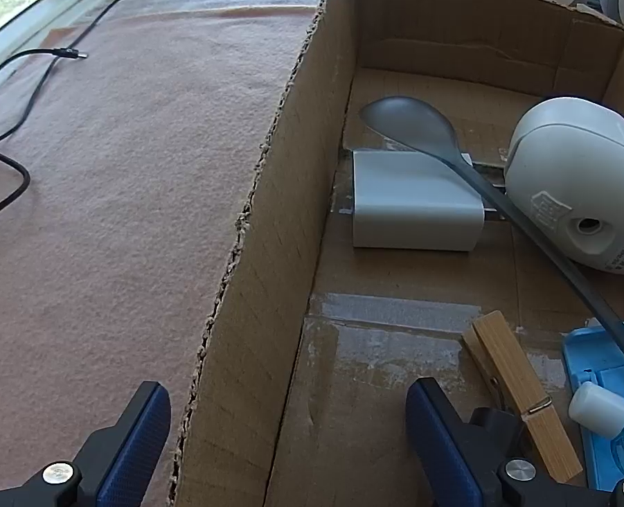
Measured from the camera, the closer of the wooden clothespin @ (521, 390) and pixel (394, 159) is the wooden clothespin @ (521, 390).
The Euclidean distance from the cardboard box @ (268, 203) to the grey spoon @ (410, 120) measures 8.1 cm.
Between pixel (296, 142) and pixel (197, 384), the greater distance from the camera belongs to pixel (296, 142).
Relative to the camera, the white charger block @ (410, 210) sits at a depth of 14.2 cm.
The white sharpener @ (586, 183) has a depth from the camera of 11.8 cm.
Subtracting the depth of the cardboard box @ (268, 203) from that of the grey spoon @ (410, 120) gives 5.2 cm.
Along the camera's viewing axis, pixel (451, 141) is 15.3 cm out.
